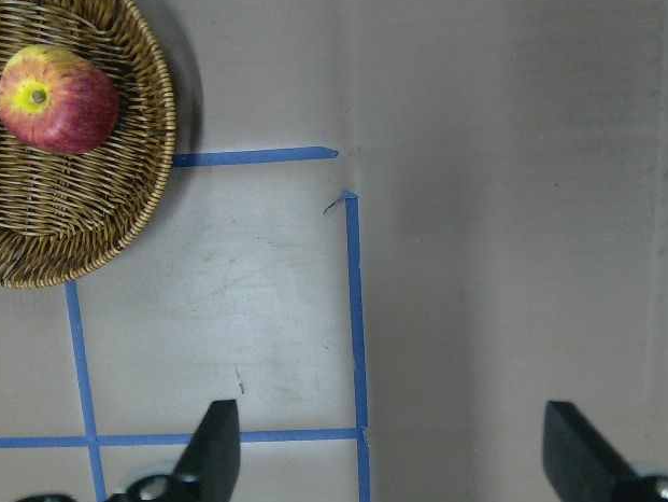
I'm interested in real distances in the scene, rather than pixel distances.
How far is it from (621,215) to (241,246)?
301 mm

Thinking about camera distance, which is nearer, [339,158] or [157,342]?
[339,158]

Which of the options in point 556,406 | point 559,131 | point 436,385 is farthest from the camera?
point 436,385

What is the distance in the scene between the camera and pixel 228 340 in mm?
417

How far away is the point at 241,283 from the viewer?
40.9cm

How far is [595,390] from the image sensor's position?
41.0 cm

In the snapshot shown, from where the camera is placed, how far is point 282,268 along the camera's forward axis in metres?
0.406

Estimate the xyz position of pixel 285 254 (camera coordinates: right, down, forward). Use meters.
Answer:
(-0.039, 0.003, 0.404)

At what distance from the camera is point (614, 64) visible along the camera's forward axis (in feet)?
1.220

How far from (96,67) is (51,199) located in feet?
0.387

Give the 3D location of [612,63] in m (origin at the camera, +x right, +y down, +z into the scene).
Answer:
(0.209, -0.141, 0.372)

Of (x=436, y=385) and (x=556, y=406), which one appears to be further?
(x=436, y=385)

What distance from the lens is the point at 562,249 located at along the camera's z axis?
0.394 meters

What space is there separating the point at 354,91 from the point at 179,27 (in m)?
0.142

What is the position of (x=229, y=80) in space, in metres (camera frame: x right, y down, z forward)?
(-0.080, -0.131, 0.385)

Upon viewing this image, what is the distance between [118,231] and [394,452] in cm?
28.9

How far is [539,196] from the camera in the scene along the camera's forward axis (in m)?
0.388

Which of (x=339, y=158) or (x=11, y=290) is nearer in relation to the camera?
(x=339, y=158)

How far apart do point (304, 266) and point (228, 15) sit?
0.200 metres

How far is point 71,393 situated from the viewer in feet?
1.410

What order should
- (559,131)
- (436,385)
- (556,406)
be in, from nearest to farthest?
(556,406) → (559,131) → (436,385)

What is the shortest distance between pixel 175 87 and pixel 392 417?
319 mm

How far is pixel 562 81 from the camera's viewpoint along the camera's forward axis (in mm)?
375
